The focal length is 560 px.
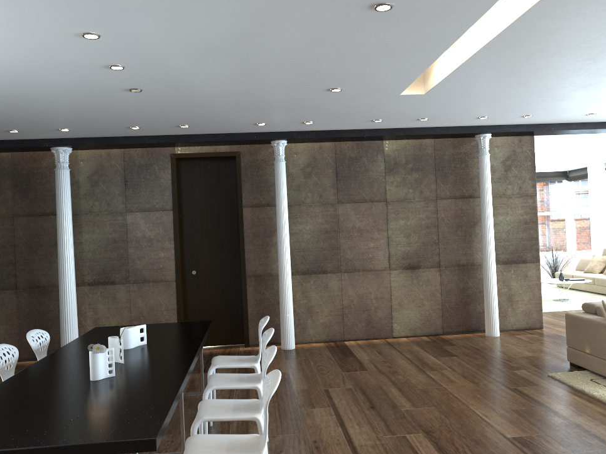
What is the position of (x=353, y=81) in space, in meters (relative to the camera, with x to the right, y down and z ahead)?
(0.47, -1.36, 5.22)

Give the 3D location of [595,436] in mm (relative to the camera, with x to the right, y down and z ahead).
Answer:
(2177, 1556, 4150)

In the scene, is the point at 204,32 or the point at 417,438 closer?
the point at 204,32

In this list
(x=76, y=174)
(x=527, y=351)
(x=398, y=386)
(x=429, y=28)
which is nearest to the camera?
(x=429, y=28)

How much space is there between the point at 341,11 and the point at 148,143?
4563 millimetres

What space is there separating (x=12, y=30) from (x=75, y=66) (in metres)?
0.79

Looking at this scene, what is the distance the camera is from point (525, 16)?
12.3 ft

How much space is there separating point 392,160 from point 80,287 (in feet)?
15.7

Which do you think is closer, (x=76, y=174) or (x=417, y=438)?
(x=417, y=438)

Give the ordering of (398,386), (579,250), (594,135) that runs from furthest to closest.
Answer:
(579,250) > (594,135) > (398,386)

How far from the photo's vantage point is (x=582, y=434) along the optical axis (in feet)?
13.8

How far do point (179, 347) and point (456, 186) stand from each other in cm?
524

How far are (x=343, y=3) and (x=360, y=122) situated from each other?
12.7 feet

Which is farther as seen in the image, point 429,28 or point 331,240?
point 331,240

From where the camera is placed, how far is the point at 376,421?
184 inches

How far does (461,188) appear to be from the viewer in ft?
27.1

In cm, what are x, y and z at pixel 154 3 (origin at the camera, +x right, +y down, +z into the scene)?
(-87, -131, 327)

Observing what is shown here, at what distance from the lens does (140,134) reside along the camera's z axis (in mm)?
7348

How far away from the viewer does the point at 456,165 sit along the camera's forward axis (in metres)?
8.25

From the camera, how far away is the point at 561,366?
617 cm

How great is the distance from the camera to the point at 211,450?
3.04m

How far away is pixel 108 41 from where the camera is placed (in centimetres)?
385

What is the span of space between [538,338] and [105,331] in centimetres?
569
